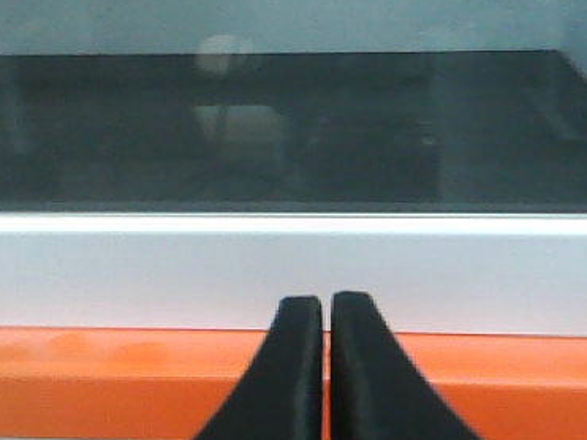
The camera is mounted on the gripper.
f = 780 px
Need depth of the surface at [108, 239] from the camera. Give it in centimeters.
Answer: The surface at [108, 239] sits about 23.6 cm away.
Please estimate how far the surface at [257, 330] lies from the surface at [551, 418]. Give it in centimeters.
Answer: Approximately 8.9 cm.
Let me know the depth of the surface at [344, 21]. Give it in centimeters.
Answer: It's about 91.2 cm away.
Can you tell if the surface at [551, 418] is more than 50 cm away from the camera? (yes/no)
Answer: no
